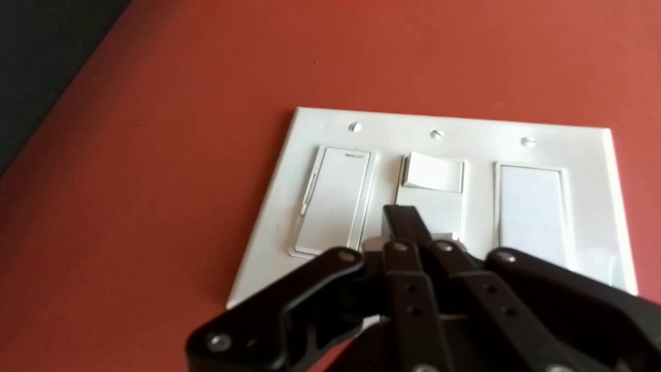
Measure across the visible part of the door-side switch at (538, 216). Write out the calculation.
Physical span ≈ 3.1 cm
Edge pixels: (496, 216), (570, 216)
Span in pixels = 570 - 496 = 74 px
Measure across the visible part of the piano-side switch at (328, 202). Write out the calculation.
Physical span ≈ 3.1 cm
Edge pixels: (304, 197), (366, 210)
Span in pixels = √((366 - 304)² + (210 - 197)²) = 63 px
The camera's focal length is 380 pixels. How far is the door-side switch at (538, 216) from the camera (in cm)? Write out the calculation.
Distance = focal length × physical span / span in pixels = 380 × 3.1 / 74 = 15.9 cm
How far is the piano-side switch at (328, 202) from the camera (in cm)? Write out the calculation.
Distance = focal length × physical span / span in pixels = 380 × 3.1 / 63 = 18.7 cm
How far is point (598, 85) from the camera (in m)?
0.204
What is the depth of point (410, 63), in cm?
23.0
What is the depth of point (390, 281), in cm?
10.0
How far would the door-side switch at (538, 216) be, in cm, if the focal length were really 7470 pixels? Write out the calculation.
Distance = focal length × physical span / span in pixels = 7470 × 3.1 / 74 = 312.9 cm
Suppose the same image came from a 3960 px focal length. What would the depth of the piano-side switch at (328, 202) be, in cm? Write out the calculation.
Distance = focal length × physical span / span in pixels = 3960 × 3.1 / 63 = 194.9 cm
